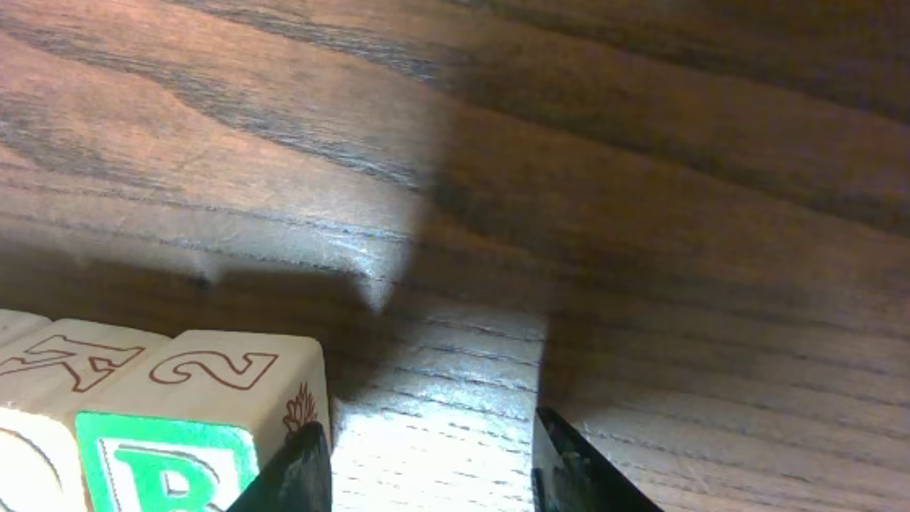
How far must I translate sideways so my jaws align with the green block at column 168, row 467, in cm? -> 3.7 centimeters to the left
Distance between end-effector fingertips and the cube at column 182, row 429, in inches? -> 1.6 inches
